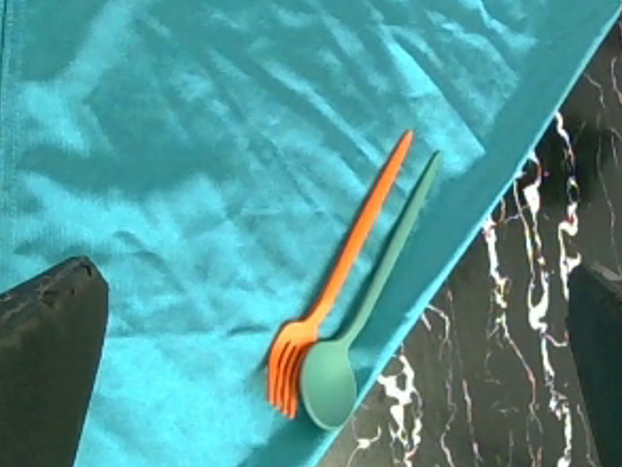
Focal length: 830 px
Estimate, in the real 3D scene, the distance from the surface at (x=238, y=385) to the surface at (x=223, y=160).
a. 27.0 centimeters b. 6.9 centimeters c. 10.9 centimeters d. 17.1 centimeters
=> c
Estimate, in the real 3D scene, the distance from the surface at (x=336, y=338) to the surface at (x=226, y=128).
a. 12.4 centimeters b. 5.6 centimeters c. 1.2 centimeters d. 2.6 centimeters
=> a
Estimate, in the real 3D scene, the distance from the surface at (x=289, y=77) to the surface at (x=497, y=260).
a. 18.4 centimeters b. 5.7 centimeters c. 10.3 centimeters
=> a
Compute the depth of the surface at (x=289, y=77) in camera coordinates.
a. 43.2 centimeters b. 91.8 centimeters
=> a
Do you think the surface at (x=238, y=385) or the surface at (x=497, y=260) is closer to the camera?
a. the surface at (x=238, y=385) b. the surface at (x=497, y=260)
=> a
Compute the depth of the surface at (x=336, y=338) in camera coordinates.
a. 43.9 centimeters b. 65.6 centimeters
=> a
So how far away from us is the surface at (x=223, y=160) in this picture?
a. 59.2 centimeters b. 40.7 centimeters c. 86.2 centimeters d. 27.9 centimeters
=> b
